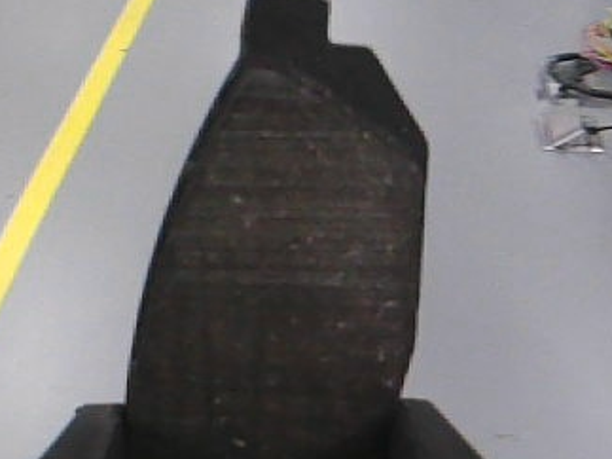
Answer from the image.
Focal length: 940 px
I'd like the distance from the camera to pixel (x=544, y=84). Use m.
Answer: 2.03 m.
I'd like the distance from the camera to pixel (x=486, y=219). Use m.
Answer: 1.70 m.
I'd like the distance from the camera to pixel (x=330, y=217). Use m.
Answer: 0.12 m.
